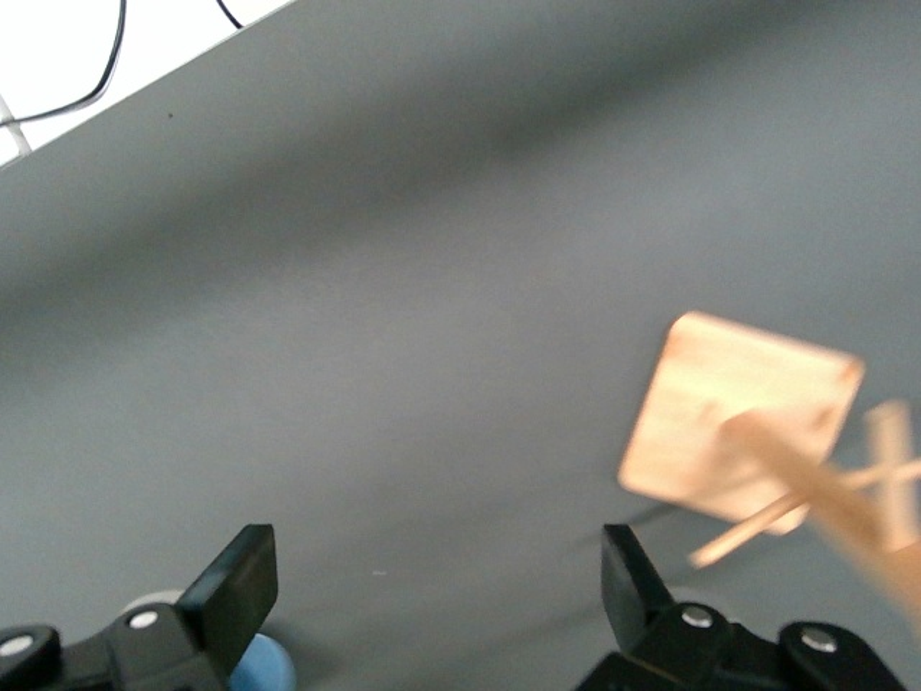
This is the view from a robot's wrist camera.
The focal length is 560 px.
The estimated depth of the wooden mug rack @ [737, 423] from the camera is 0.462 meters.
